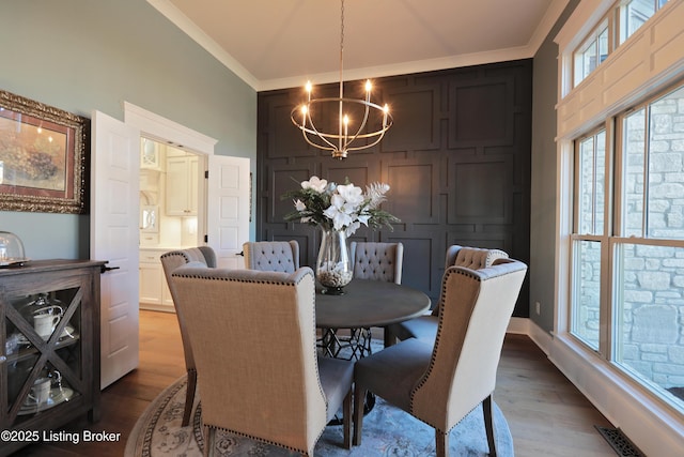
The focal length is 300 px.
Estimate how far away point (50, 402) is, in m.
1.668
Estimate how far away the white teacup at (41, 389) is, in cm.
164.8
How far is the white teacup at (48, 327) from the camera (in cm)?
165.1
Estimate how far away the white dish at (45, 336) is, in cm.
178.6
